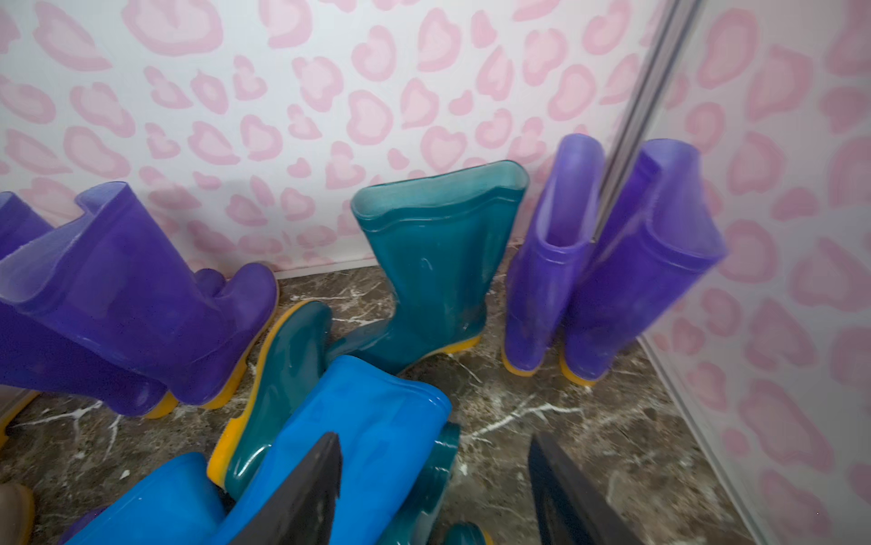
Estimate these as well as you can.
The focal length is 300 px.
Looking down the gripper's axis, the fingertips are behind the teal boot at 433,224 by 19 centimetres.
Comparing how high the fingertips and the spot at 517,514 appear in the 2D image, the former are higher.
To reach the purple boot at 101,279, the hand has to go left.
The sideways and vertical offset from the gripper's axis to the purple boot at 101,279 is 32 centimetres to the left and 5 centimetres down.
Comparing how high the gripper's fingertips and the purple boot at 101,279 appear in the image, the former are lower.
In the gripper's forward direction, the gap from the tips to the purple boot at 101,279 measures 19 centimetres.
